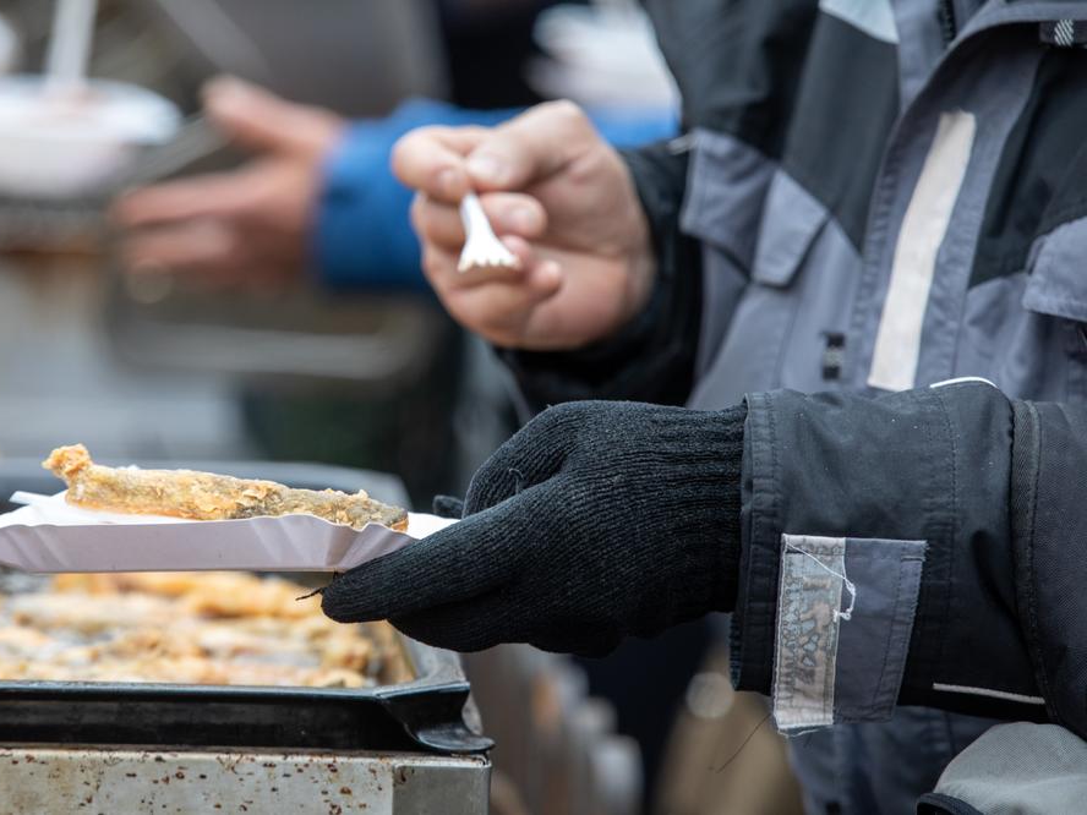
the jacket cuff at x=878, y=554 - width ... 120 millimeters
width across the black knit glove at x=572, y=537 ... 89 millimeters
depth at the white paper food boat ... 818 millimeters
